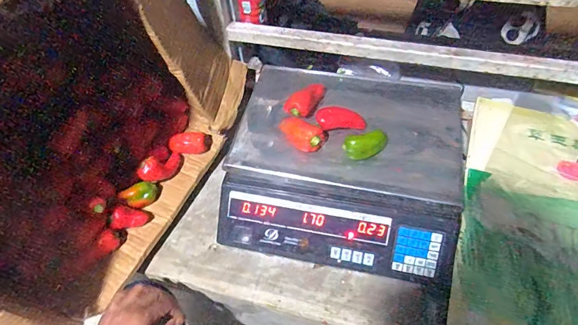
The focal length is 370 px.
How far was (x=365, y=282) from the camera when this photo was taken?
1.781ft

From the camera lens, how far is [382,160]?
1.733ft

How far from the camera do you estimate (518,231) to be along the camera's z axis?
21.19 inches

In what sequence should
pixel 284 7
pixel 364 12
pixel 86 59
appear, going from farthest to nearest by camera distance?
pixel 364 12 → pixel 284 7 → pixel 86 59

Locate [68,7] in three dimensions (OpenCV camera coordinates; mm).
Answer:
(-236, -166, 395)

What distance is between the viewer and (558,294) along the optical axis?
19.73 inches

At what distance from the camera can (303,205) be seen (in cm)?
53.5

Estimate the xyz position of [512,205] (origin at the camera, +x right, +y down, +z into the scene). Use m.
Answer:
(0.347, 0.067, 0.573)

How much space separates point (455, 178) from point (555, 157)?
0.253 meters

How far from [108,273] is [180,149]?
225mm

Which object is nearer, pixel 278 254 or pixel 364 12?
pixel 278 254

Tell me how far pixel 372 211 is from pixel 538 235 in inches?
9.78

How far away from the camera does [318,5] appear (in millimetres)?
828

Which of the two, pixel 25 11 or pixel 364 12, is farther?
pixel 364 12

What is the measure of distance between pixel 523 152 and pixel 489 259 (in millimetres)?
213

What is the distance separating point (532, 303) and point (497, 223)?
114mm

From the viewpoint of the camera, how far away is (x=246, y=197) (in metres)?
0.552

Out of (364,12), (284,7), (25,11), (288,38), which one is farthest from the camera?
(364,12)

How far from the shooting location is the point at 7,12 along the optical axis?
0.343 meters

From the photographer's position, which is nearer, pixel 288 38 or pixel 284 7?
pixel 288 38

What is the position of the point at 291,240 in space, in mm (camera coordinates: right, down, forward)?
(3, 115, 547)

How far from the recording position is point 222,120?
63.7 cm

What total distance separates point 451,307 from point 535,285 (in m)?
0.123
